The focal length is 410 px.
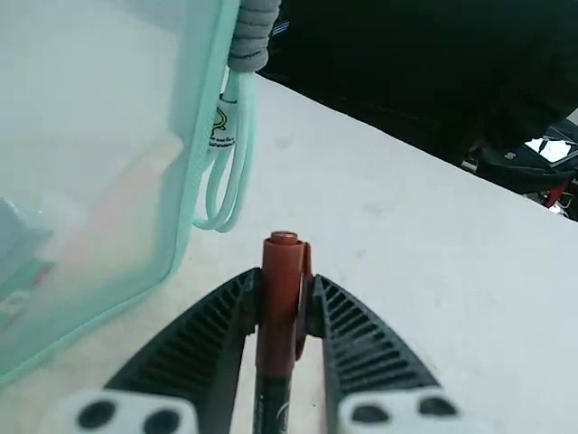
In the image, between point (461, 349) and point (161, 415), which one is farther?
point (461, 349)

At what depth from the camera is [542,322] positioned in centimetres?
35.3

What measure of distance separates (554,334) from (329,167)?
0.252 m

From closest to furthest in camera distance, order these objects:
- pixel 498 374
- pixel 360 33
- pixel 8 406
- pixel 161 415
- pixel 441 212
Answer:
1. pixel 161 415
2. pixel 8 406
3. pixel 498 374
4. pixel 441 212
5. pixel 360 33

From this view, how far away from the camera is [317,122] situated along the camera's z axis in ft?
1.604

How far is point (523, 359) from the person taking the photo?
31.5 cm

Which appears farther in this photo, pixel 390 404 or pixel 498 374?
pixel 498 374

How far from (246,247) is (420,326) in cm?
14.4

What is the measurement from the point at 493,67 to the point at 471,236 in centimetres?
34.1

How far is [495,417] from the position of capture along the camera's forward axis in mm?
269

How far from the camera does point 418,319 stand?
1.019ft

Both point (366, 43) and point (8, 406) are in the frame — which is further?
point (366, 43)

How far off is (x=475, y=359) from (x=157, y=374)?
276 millimetres

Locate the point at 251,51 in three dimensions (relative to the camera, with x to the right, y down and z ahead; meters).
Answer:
(-0.018, -0.063, 0.156)

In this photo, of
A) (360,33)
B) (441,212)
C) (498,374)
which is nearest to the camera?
(498,374)

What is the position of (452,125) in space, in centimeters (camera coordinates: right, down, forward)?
(26.8, -15.9, 70.6)

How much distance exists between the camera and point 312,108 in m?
0.507

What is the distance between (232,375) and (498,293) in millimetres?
326

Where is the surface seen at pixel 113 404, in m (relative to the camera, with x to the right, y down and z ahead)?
(-0.034, 0.035, 0.076)

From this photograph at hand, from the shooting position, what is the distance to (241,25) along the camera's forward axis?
148 mm

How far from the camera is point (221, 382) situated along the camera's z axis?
0.092 m

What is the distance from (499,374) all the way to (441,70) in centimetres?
49.1

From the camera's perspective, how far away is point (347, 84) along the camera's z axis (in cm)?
70.6
